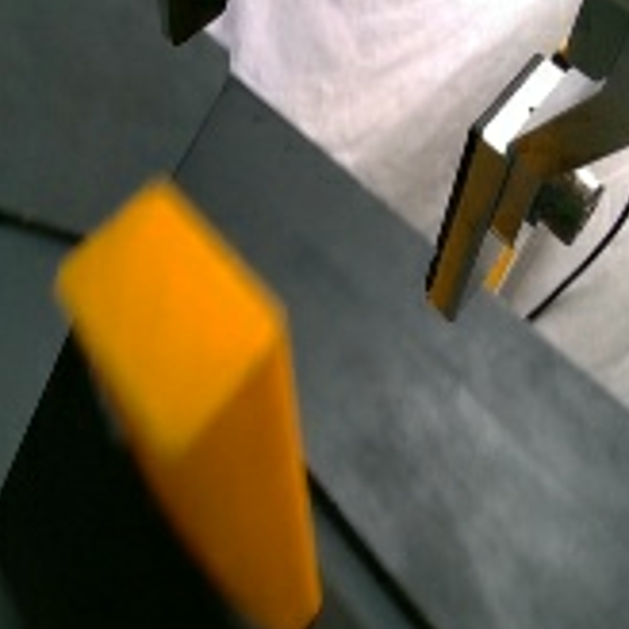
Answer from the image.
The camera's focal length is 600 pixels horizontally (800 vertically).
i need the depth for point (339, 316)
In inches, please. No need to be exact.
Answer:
19 in
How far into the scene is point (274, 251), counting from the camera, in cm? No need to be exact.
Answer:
50 cm
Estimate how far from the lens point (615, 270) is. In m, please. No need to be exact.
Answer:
0.55 m
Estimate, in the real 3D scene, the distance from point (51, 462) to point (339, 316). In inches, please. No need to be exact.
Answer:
12 in
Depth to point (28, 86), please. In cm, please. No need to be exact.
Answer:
41 cm
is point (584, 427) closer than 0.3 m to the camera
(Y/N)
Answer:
N
